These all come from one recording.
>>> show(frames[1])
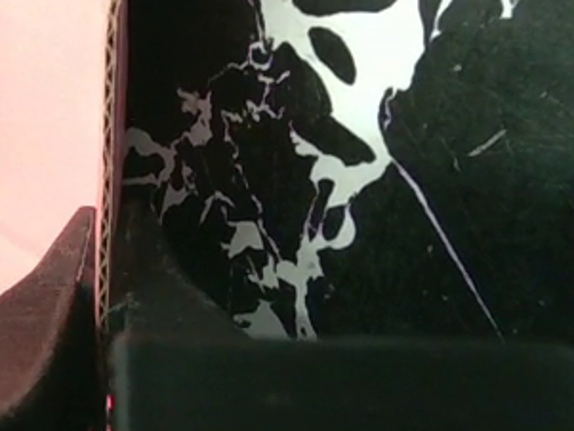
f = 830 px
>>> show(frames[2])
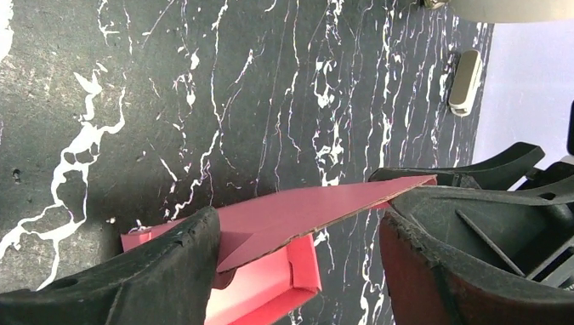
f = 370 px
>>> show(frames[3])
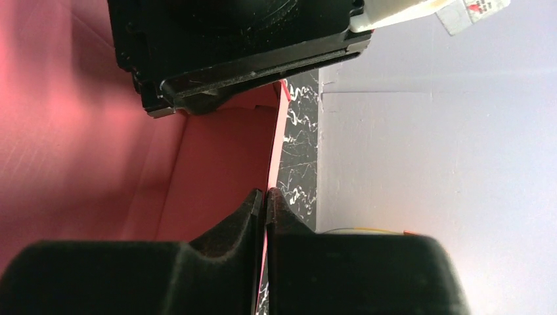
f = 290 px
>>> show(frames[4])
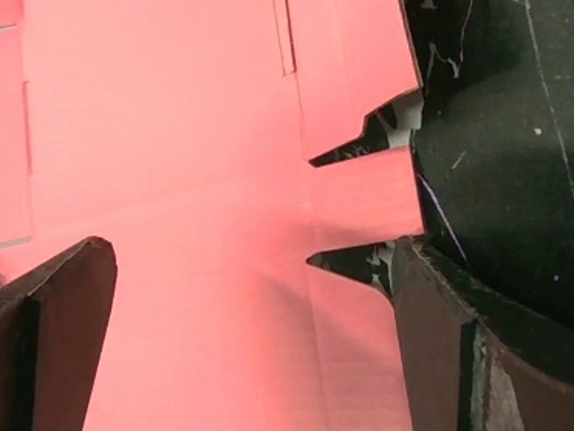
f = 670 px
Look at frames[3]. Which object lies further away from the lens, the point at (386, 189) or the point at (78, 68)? It would be the point at (386, 189).
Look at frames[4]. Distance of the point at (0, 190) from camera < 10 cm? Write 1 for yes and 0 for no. 0
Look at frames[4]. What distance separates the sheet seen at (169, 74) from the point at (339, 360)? I get 9.6 cm.
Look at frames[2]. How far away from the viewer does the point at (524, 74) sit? 71.6 cm or so.
